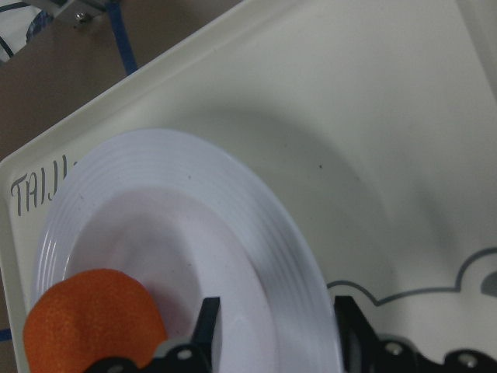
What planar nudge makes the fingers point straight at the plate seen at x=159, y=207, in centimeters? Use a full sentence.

The planar move that aligns the end effector with the plate is 6.6 centimeters left and 3.9 centimeters up.

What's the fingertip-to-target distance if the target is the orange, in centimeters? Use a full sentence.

The orange lies roughly 9.1 centimeters from the fingertips.

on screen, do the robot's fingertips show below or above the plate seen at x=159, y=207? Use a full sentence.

The robot's fingertips appear below the plate seen at x=159, y=207 in the photo.

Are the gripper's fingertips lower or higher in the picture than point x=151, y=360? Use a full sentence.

The gripper's fingertips are higher in the picture.

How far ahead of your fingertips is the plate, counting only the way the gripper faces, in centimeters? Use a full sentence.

The remaining forward travel before the fingers are even with the plate is 5.8 centimeters.

